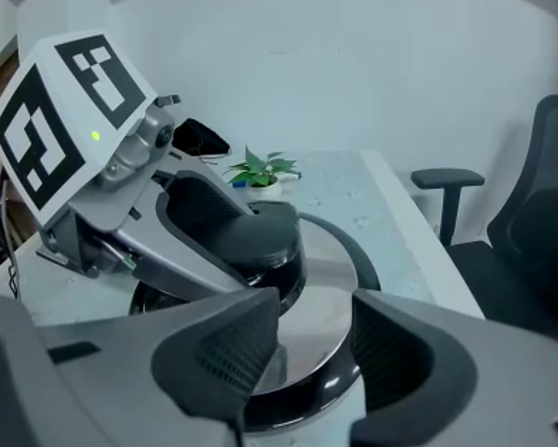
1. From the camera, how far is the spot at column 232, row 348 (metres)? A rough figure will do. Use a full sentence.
Measured from the camera, the spot at column 232, row 348 is 0.08 m away.
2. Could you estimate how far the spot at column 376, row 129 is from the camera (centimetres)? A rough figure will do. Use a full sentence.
The spot at column 376, row 129 sits 57 cm from the camera.
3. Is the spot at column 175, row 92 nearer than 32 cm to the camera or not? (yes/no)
no
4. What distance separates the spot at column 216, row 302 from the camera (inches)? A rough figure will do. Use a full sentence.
Looking through the camera, the spot at column 216, row 302 is about 4 in away.
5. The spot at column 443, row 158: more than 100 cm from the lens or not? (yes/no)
no
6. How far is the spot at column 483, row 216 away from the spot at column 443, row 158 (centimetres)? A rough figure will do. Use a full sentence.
The straight-line distance between the spot at column 483, row 216 and the spot at column 443, row 158 is 40 cm.
